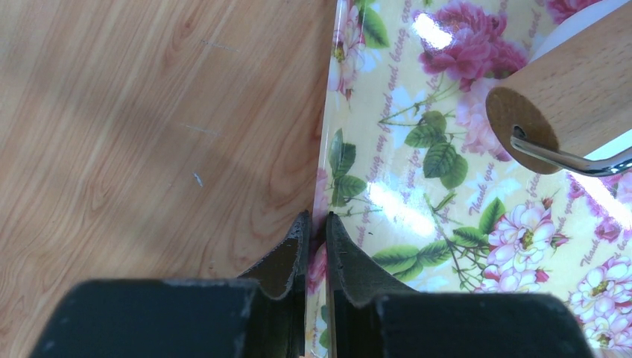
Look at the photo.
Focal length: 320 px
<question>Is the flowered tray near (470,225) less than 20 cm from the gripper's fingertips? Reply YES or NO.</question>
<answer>YES</answer>
